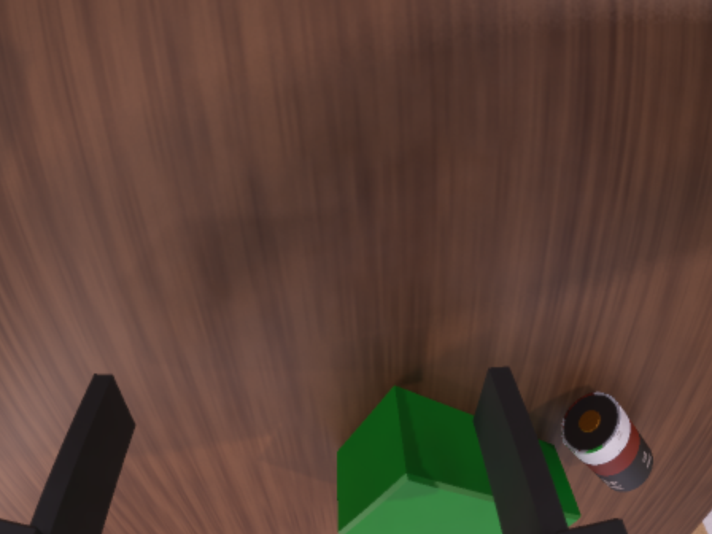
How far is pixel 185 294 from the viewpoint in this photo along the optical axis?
0.444 ft

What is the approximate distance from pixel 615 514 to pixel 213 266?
26.4 cm

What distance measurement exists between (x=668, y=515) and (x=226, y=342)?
30.8cm

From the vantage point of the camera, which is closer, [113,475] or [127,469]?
[113,475]

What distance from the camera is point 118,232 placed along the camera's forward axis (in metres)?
0.124

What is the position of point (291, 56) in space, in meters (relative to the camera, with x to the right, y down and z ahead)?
(-0.015, -0.051, 0.104)

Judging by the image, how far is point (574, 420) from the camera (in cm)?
16.1

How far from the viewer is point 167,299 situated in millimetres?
136

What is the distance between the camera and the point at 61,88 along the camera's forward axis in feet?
0.333

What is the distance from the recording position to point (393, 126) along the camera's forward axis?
0.114m

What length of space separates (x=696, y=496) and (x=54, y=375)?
375 mm

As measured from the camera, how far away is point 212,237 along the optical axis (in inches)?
4.98

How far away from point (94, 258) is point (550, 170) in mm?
137

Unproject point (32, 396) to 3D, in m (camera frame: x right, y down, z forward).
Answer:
(-0.135, 0.053, 0.156)

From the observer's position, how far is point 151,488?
187 millimetres

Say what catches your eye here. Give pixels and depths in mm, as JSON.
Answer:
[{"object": "block", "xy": [426, 482], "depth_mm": 124}, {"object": "battery", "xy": [607, 442], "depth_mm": 143}]
